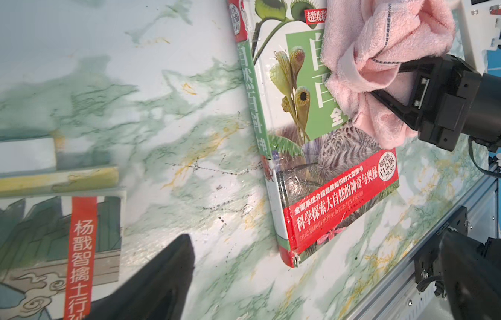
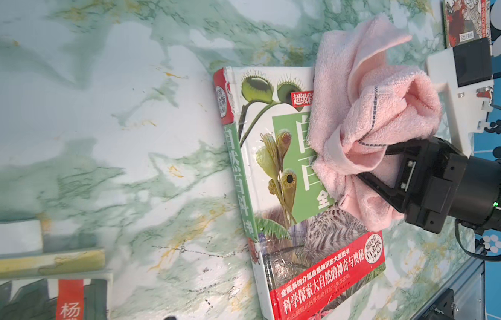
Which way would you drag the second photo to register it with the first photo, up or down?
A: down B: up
B
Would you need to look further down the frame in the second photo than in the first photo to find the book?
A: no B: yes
B
